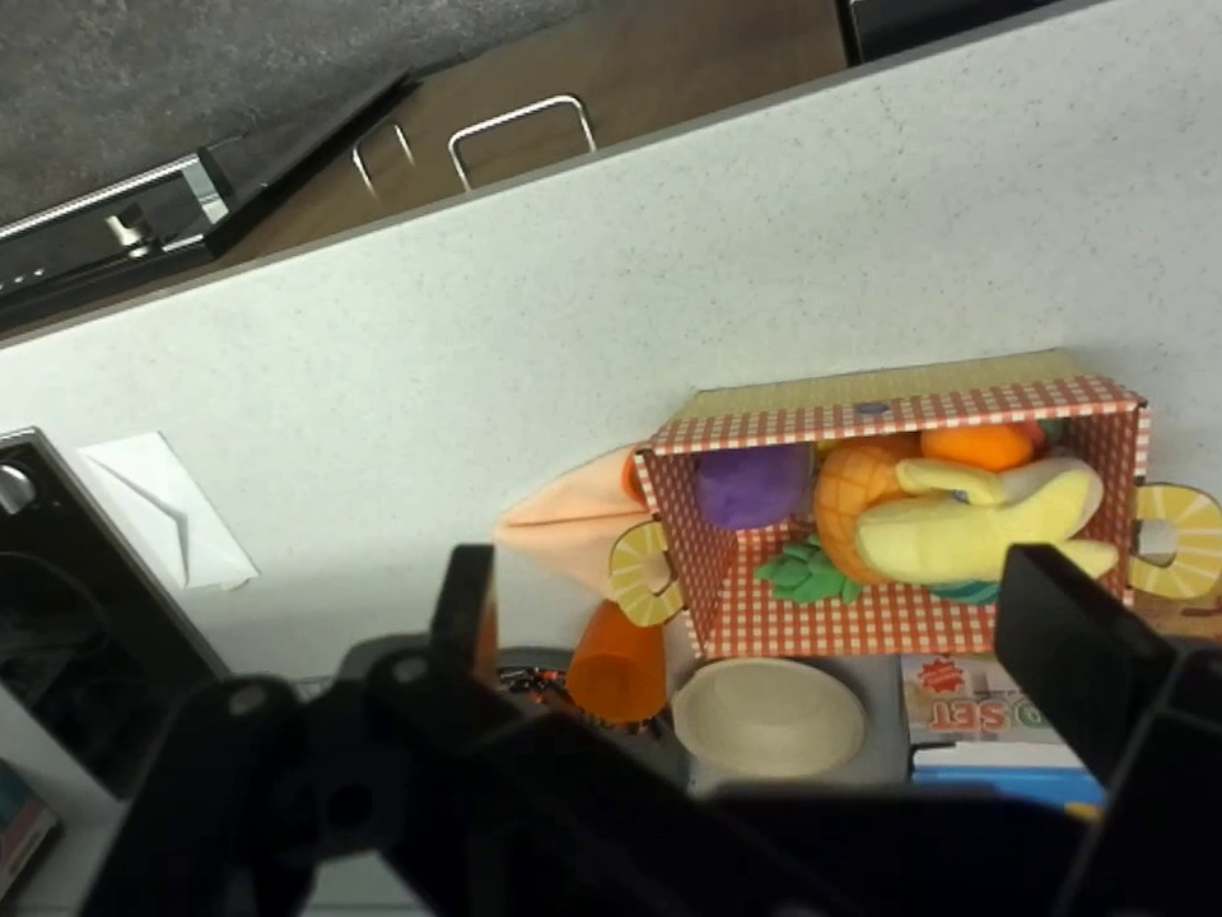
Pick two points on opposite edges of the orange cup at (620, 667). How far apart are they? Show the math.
True span ≈ 7.5 cm
Edge pixels: (578, 647), (664, 688)
Apparent span = √((664 − 578)² + (688 − 647)²) = 95 px
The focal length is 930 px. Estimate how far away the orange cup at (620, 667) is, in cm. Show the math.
Distance = focal length × true span / apparent span = 930 × 7.5 / 95 = 73.4 cm
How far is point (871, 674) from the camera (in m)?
0.757
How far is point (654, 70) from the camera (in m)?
0.767
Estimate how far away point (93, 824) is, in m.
1.200
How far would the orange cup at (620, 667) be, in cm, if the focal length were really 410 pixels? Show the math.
Distance = focal length × true span / apparent span = 410 × 7.5 / 95 = 32.4 cm
